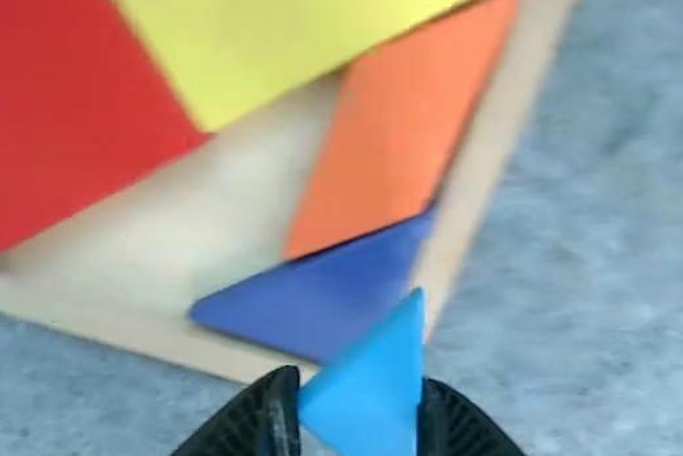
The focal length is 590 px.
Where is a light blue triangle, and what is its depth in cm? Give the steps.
Position in the image: (370, 405)
Opposite edges: (299, 396), (420, 401)
Size in pixels = √((420 - 299)² + (401 - 396)²) = 121 px
True size ≈ 2.4 cm
Distance = focal length × true size / size in pixels = 590 × 2.4 / 121 = 11.7 cm
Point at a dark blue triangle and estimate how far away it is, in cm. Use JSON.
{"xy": [321, 301], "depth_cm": 14.4}
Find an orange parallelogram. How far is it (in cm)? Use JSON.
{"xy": [402, 129], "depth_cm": 12.4}
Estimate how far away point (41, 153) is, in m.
0.12
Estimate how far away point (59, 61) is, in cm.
11.6
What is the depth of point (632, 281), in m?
0.15
